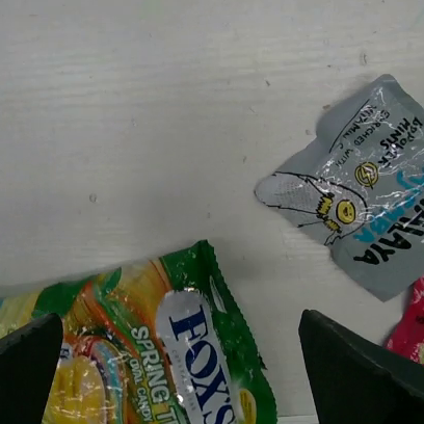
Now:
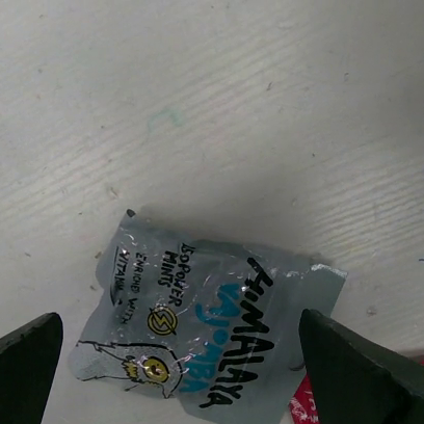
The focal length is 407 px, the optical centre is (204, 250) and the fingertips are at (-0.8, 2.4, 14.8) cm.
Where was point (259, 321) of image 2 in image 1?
out of view
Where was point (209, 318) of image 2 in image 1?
[406, 184]
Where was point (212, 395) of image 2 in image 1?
[367, 252]
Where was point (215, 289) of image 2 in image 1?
[421, 163]
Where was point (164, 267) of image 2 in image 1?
[397, 130]
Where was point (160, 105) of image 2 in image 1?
out of view
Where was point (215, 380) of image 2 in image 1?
[379, 239]
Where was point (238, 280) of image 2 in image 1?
out of view
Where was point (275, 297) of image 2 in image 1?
out of view
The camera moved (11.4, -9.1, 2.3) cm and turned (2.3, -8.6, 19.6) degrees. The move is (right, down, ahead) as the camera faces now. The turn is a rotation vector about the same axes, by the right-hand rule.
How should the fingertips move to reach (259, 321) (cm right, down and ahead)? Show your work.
Same point in image 1: out of view, so can't triangulate
Estimated depth ≈ 16.8 cm
Right of the camera = (x - centre x) · depth / focal length = (259 - 204) · 16.8 / 407 = 2.3 cm
Down from the camera = (y - centre y) · depth / focal length = (321 - 250) · 16.8 / 407 = 2.9 cm
From the fingertips = (right, down, depth) - fingertips = (2.3, 2.9, 16.8) - (-0.8, 2.4, 14.8) = (3.1, 0.5, 2.0) cm
Between the fingers? maybe
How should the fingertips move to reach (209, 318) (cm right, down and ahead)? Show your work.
Same point in image 1: (406, 184)
Lens distortion: small
Without the rotation = (406, 184) rotated by (-2.3, 8.6, -19.6) degrees = (450, 116)
Parallax in x = 450 - 209 = 241 px
Pixels from centre = 450 - 204 = 246 px
Depth = (focal length · move right - pixels from centre · move ahead) / parallax = (407 · 11.4 - 246 · 2.3) / 241 = (4639.8 - 565.8) / 241 = 4074 / 241 = 16.9 cm
Right of the camera = (x - centre x) · depth / focal length = (209 - 204) · 16.9 / 407 = 0.2 cm
Down from the camera = (y - centre y) · depth / focal length = (318 - 250) · 16.9 / 407 = 2.8 cm
From the fingertips = (right, down, depth) - fingertips = (0.2, 2.8, 16.9) - (-0.8, 2.4, 14.8) = (1.0, 0.4, 2.1) cm
Between the fingers? maybe
